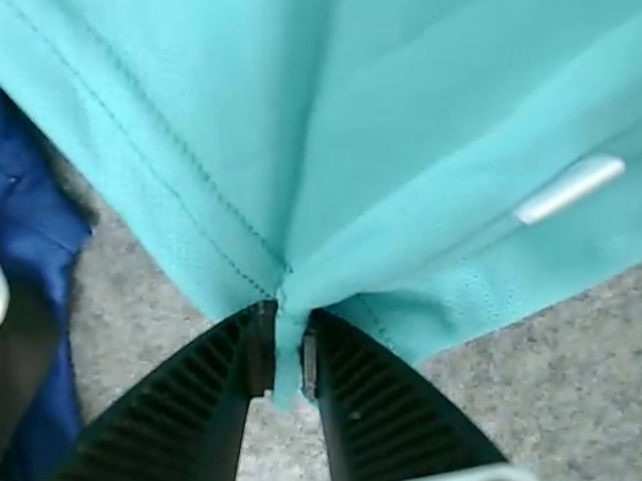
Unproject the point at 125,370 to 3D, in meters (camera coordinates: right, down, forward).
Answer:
(-0.046, 0.031, 0.144)

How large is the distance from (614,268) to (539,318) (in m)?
0.021

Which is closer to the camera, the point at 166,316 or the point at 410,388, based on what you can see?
the point at 410,388

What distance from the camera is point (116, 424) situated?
91mm

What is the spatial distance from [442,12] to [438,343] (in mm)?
66

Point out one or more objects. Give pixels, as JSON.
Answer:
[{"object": "small white label", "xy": [571, 187]}]

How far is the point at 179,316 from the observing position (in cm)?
13.8

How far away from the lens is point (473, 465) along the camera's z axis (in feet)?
0.271

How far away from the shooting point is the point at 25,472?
5.63 inches

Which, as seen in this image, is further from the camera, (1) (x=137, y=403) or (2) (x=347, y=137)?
(2) (x=347, y=137)

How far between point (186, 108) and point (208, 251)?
29mm

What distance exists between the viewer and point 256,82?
0.367 ft

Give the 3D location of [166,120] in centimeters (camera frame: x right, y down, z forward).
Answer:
(-3.0, -2.3, 11.5)

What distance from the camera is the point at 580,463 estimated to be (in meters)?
0.152

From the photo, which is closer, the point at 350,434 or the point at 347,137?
the point at 350,434

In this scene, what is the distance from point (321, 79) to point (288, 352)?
55mm

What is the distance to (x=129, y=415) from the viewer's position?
9.3 centimetres

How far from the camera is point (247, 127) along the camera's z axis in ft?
0.379
